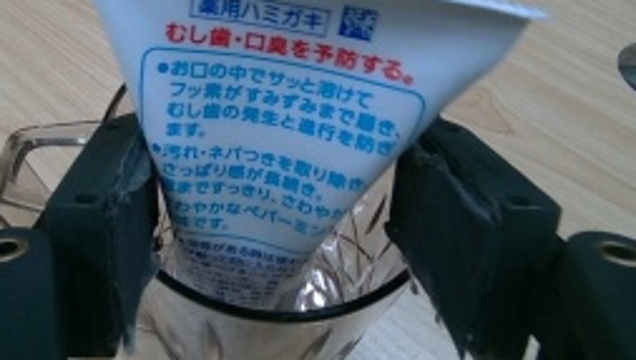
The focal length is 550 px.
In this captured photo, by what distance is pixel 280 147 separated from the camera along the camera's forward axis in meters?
0.076

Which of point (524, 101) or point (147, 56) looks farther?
point (524, 101)

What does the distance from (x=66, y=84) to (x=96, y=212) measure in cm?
20.3

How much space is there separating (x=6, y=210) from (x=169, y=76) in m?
0.081

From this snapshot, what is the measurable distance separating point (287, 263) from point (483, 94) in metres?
0.210

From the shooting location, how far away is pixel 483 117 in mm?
267

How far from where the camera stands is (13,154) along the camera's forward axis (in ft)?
0.406

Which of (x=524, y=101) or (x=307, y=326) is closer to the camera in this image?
(x=307, y=326)

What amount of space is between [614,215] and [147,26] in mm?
233

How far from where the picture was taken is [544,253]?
0.257 ft

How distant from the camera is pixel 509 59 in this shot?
29.1 cm

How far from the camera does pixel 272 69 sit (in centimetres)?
6.9

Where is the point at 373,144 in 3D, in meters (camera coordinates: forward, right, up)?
(0.075, 0.007, 0.005)

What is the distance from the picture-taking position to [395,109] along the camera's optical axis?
7.1 centimetres

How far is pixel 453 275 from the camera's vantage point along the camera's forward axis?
86 millimetres

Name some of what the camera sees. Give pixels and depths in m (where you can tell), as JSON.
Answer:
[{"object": "white tube", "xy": [285, 129], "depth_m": 0.074}, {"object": "clear glass cup", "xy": [255, 338]}]

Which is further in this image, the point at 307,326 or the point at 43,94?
the point at 43,94

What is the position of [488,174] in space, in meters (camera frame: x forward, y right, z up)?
(0.084, 0.024, 0.001)
